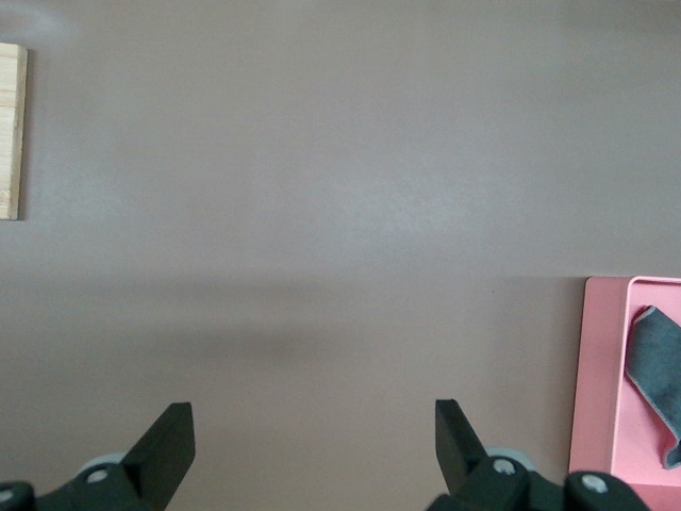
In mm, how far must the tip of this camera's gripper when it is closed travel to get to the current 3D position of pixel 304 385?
452

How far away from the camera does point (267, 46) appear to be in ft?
1.885

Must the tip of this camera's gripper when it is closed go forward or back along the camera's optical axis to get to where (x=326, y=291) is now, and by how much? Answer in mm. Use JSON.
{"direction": "forward", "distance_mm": 426}

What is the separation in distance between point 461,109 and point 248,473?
60.9cm

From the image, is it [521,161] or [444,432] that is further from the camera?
[521,161]

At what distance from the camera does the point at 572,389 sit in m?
0.596

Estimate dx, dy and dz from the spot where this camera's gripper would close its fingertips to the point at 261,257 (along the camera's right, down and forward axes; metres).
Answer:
(-0.106, -0.060, 0.424)

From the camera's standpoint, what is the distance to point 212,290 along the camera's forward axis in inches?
23.21

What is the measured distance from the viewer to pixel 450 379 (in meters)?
0.595

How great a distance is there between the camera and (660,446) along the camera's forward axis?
59.3 centimetres

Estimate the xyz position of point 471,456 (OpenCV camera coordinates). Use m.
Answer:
(0.036, 0.055, 0.113)

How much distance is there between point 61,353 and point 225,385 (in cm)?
24.4

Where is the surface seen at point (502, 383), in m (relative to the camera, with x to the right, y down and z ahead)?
(0.232, 0.184, 0.595)

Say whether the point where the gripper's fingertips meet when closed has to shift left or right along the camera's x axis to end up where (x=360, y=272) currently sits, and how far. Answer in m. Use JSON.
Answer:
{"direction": "right", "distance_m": 0.035}

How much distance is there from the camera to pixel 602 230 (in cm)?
58.6

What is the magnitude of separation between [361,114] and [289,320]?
0.310m

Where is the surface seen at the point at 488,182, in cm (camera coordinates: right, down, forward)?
(20.7, -10.6, 58.3)

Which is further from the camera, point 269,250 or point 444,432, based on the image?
point 269,250

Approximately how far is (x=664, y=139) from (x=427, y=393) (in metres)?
0.495

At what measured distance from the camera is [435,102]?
578 mm

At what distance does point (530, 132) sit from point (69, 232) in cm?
67.3

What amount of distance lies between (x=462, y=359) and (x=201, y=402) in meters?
0.384

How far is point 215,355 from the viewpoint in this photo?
0.594 meters

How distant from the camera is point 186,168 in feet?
1.909

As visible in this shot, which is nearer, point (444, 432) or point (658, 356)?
point (444, 432)
